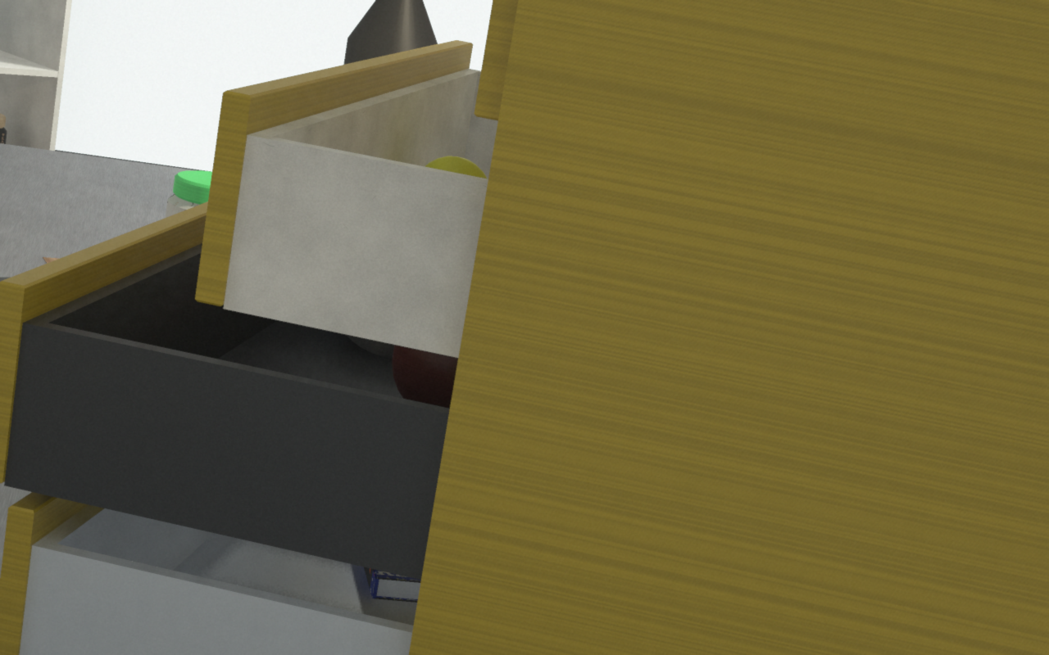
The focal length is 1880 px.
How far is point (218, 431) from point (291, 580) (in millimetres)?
245

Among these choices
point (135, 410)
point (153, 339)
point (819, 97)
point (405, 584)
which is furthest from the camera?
point (405, 584)

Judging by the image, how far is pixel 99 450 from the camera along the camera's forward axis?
807 millimetres

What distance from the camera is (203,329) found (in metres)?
1.028

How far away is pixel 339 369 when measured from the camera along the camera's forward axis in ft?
3.566

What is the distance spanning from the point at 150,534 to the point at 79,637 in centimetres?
13.5

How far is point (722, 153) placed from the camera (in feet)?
2.382

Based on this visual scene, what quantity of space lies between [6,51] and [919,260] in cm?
207.3

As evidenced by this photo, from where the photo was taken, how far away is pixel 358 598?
3.325ft

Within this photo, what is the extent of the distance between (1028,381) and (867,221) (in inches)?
3.44

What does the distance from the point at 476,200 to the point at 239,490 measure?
0.536ft

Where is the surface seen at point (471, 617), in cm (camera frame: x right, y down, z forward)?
(-2.2, 12.1, 78.1)

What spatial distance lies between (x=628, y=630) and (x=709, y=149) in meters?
0.200

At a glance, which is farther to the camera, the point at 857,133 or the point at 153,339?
the point at 153,339

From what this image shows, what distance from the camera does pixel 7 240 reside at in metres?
1.742

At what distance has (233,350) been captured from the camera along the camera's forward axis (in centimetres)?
108.7

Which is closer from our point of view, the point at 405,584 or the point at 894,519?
the point at 894,519

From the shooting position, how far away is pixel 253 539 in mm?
802

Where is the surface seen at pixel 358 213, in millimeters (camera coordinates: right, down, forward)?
(-68, -47, 767)

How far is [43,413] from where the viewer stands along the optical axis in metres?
0.808

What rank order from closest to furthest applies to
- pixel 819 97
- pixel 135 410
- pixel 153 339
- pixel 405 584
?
pixel 819 97, pixel 135 410, pixel 153 339, pixel 405 584

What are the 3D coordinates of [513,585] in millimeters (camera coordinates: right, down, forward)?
(-5, 106, 775)

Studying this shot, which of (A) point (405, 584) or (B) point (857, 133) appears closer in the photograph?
(B) point (857, 133)
